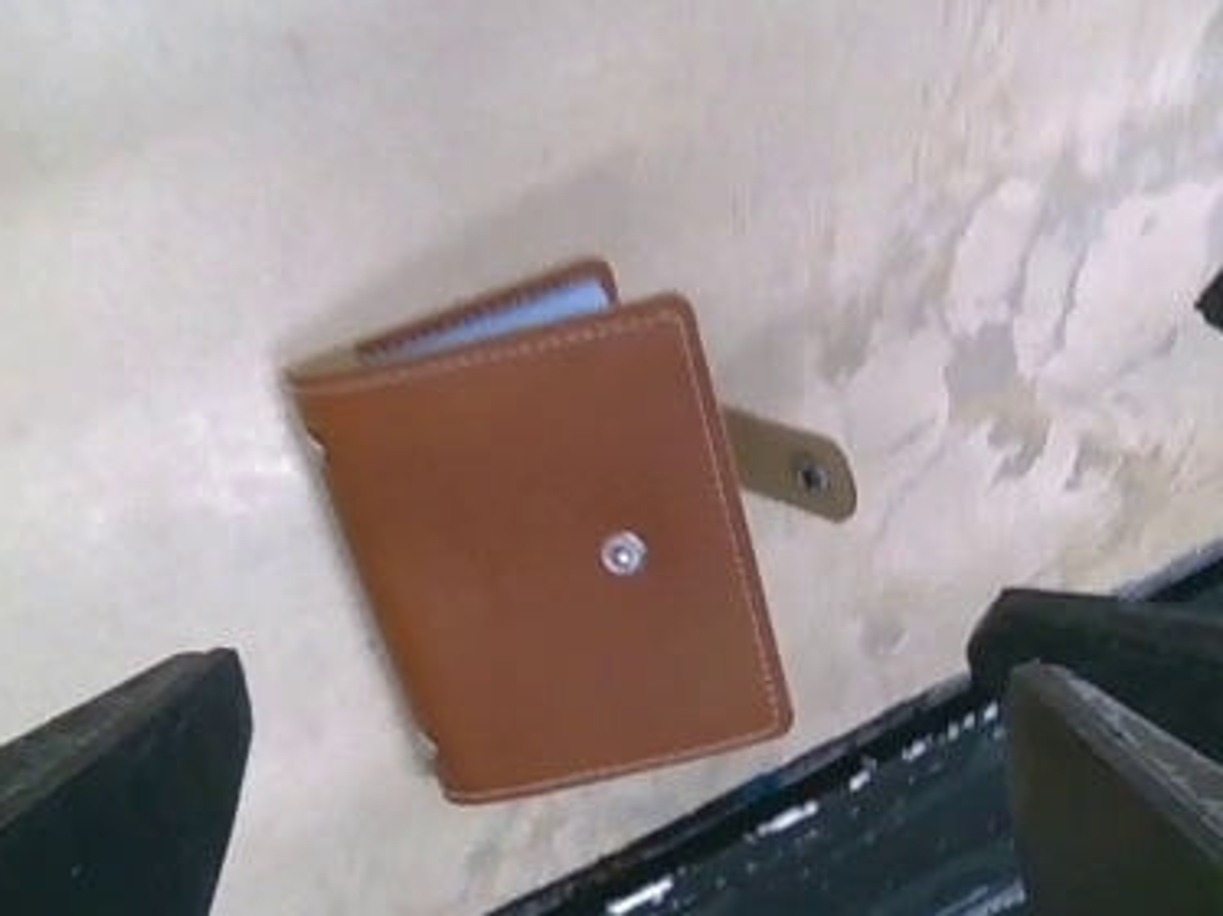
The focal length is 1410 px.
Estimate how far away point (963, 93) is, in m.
0.348
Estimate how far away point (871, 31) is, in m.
0.330
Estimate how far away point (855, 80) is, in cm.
33.2
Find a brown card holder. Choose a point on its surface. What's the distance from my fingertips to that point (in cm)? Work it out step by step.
Where the fingertips would meet: pixel (619, 688), depth ≈ 14.8 cm
Brown card holder: pixel (534, 459), depth ≈ 28.1 cm
Forward = object depth − fingertip depth = 28.1 − 14.8 = 13.3 cm
Right of the fingertips ≈ -2.4 cm
Down from the fingertips ≈ -2.4 cm
Total distance = √(forward² + right² + down²) = √(13.3² + (-2.4)² + (-2.4)²) = 13.7 cm
